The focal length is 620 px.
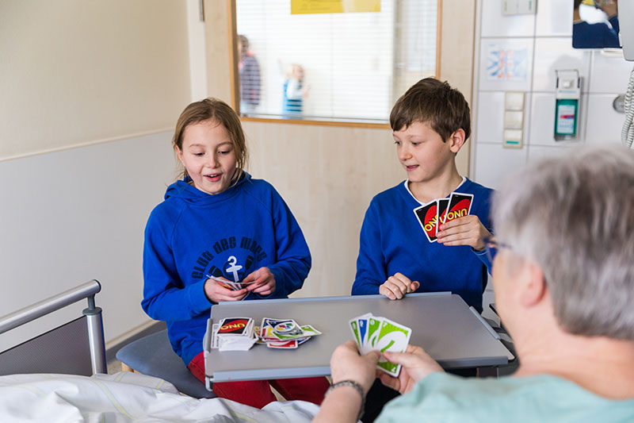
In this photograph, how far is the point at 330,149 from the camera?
3520mm

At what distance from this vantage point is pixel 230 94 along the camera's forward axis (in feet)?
12.2

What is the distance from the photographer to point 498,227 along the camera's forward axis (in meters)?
0.97

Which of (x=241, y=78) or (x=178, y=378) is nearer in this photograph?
(x=178, y=378)

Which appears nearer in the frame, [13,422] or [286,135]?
[13,422]

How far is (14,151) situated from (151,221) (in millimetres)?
1144

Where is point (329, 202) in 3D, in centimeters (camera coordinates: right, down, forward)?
(7, -5, 361)

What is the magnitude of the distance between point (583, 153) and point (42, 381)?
1371 mm

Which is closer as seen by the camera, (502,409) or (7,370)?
(502,409)

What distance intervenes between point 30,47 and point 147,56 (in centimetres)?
73

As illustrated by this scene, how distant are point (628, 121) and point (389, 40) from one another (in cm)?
140

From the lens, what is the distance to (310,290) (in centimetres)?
376

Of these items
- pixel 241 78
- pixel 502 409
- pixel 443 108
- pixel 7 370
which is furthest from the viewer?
pixel 241 78

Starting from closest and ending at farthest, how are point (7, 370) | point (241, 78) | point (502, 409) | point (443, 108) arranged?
point (502, 409) < point (7, 370) < point (443, 108) < point (241, 78)

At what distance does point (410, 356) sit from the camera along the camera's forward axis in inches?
52.2

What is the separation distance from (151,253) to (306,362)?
2.73 ft

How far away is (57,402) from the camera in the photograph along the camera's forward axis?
1.50m

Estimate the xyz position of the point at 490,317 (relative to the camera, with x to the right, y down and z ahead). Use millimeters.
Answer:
(867, 532, 3115)

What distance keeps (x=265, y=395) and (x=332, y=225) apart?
1.74 m

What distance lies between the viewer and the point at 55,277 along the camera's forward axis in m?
3.00

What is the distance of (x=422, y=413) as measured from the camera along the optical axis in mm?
912

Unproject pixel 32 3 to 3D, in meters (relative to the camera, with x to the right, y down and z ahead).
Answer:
(-1.29, -0.94, 2.82)

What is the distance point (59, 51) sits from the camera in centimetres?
296
